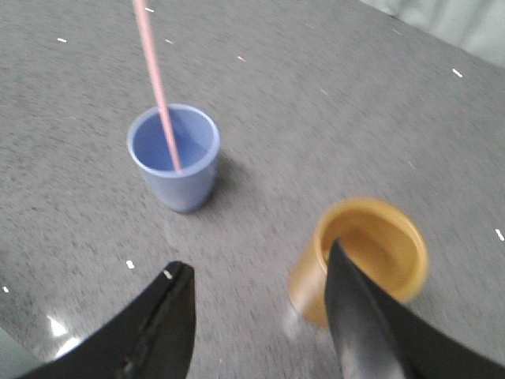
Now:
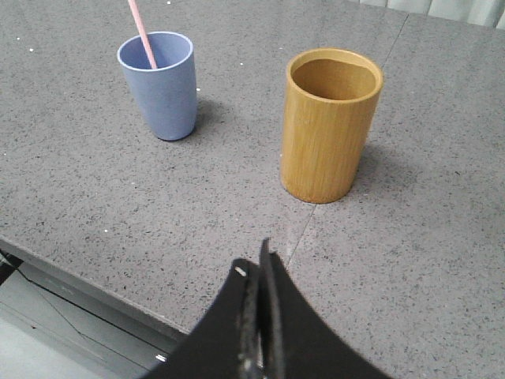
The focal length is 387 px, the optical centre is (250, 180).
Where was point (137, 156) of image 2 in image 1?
[140, 227]
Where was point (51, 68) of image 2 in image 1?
[61, 75]
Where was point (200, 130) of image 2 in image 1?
[212, 200]
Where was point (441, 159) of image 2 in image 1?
[468, 293]
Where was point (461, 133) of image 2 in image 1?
[498, 260]
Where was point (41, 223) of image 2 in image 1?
[30, 304]
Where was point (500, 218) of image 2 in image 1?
out of view
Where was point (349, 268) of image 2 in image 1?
out of view
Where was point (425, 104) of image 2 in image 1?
[468, 209]
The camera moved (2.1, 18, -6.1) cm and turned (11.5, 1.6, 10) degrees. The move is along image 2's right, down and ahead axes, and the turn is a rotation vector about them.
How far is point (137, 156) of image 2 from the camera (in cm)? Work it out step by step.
Match in image 1: (140, 227)
Lens distortion: small
Without the rotation = (140, 227) rotated by (-11.5, -1.6, -10) degrees = (140, 330)
Disparity in y = 330 - 156 = 174 px
Pixels from centre = 330 - 180 = 150 px
Depth = (focal length * move down - pixels from centre * move ahead) / disparity = (387 * 18 - 150 * (-6.1)) / 174 = (6966 - (-915)) / 174 = 7881 / 174 = 45.3 cm
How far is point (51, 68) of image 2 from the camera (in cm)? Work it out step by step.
Match in image 1: (61, 75)
Lens distortion: small
Without the rotation = (61, 75) rotated by (-11.5, -1.6, -10) degrees = (44, 188)
Disparity in y = 188 - 68 = 120 px
Pixels from centre = 188 - 180 = 8 px
Depth = (focal length * move down - pixels from centre * move ahead) / disparity = (387 * 18 - 8 * (-6.1)) / 120 = (6966 - (-48.8)) / 120 = 7014.8 / 120 = 58.5 cm
